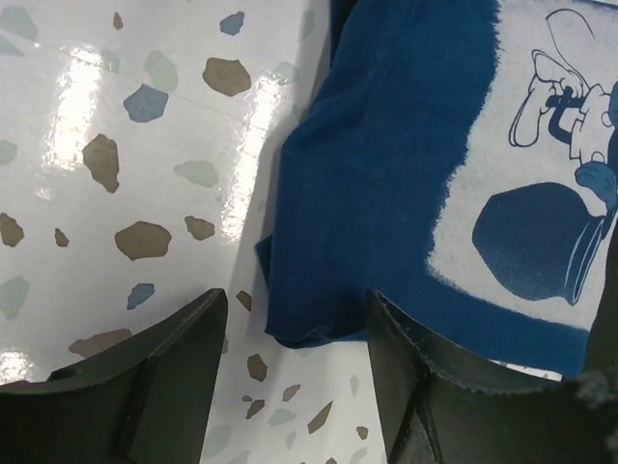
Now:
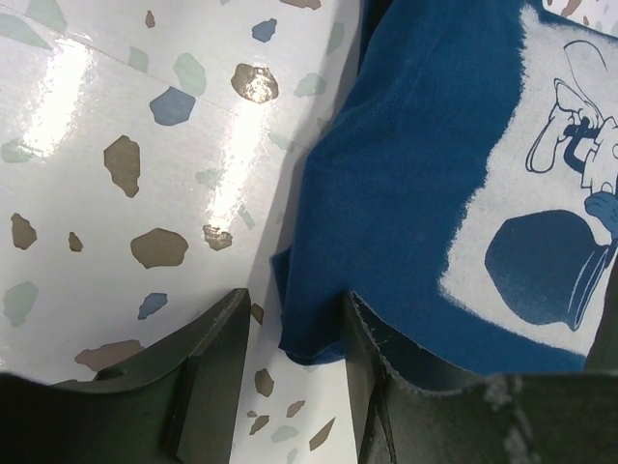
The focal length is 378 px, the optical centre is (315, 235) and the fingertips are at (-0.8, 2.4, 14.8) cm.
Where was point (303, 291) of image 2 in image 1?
[286, 276]
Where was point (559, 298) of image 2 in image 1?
[554, 272]
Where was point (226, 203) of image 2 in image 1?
[206, 194]
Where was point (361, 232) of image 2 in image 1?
[341, 215]
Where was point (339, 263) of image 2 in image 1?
[321, 248]
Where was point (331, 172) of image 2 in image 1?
[307, 159]
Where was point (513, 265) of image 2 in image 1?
[502, 241]
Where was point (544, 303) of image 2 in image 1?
[538, 278]
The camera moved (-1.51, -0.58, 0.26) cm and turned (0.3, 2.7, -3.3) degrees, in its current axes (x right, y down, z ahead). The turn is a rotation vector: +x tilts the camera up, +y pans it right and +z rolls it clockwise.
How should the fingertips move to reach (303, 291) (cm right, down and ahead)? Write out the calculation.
Same point in image 1: (286, 276)
Lens distortion: small
Without the rotation = (286, 276) rotated by (-0.3, -2.7, 3.3) degrees = (266, 276)
Shift in x = 266 - 303 = -37 px
Pixels from centre = 266 - 315 = -49 px
Depth = (focal length × move right - pixels from centre × move ahead) / shift = (378 × (-1.51) - (-49) × 0.26) / (-37) = (-570.78 - (-12.74)) / (-37) = -558.04 / (-37) = 15.1 cm
Right of the camera = (x - centre x) × depth / focal length = (303 - 315) × 15.1 / 378 = -0.5 cm
Down from the camera = (y - centre y) × depth / focal length = (291 - 235) × 15.1 / 378 = 2.2 cm
Offset = (right, down, depth) - fingertips = (-0.5, 2.2, 15.1) - (-0.8, 2.4, 14.8) = (0.3, -0.2, 0.3) cm
If I closed now, would that point be between the fingertips? yes
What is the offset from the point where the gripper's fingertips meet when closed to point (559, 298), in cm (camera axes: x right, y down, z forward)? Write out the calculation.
Same point in image 1: (554, 272)
Lens distortion: small
Without the rotation = (554, 272) rotated by (-0.3, -2.7, 3.3) degrees = (527, 286)
Shift in x = 527 - 559 = -32 px
Pixels from centre = 527 - 315 = 212 px
Depth = (focal length × move right - pixels from centre × move ahead) / shift = (378 × (-1.51) - 212 × 0.26) / (-32) = (-570.78 - 55.12) / (-32) = -625.9 / (-32) = 19.6 cm
Right of the camera ≈ 12.9 cm
Down from the camera ≈ 3.3 cm
Offset = (right, down, depth) - fingertips = (12.9, 3.3, 19.6) - (-0.8, 2.4, 14.8) = (13.7, 0.9, 4.8) cm
If I closed now, would that point be between the fingertips? no
